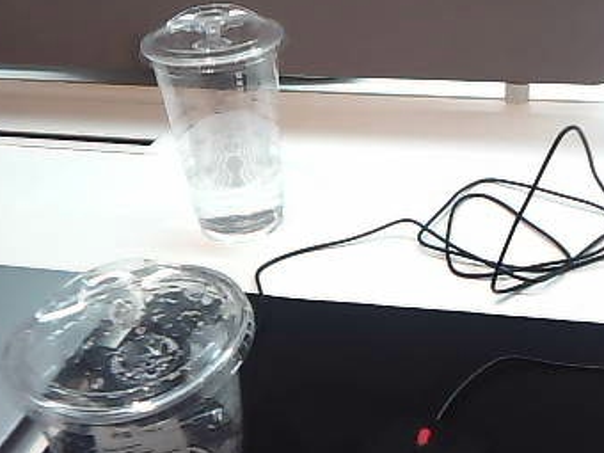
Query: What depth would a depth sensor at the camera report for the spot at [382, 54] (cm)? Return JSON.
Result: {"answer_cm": 76.3}
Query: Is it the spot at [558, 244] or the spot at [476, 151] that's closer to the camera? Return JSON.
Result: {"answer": "spot at [558, 244]"}
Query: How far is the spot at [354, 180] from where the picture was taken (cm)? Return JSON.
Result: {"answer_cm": 65.0}
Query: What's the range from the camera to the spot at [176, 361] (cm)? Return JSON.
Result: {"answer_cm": 31.4}
